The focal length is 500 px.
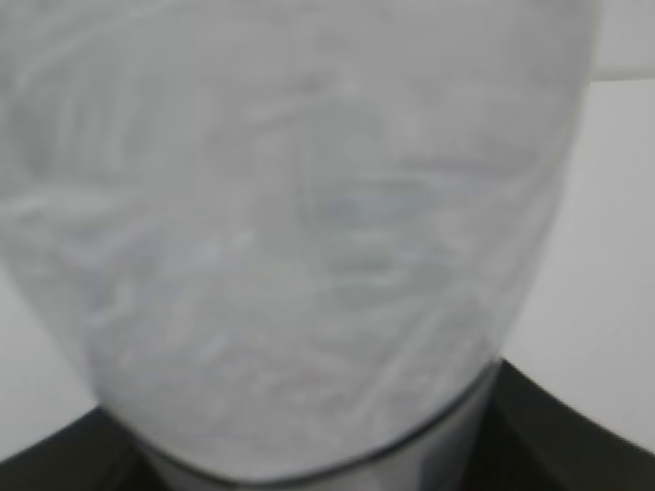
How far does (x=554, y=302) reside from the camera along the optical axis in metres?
0.257

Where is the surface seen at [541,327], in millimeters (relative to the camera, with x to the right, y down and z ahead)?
(104, 49, 248)

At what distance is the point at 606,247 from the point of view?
282mm

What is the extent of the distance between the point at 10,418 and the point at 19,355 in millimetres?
37

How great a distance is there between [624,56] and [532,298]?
250 millimetres

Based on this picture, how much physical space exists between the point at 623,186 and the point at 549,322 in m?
0.124

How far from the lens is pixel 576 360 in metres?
0.233

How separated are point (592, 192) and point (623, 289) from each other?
78 mm

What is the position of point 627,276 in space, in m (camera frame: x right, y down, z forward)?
(0.156, 0.026, 0.265)

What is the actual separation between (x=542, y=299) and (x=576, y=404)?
57 mm

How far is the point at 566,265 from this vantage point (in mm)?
274

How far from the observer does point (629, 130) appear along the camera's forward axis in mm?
357

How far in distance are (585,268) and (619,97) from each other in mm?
189

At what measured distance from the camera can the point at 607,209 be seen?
0.303m

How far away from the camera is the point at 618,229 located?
0.950 feet

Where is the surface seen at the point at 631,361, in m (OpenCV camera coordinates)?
(0.137, 0.061, 0.230)

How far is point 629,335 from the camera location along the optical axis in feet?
0.788

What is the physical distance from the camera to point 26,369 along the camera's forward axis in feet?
0.848
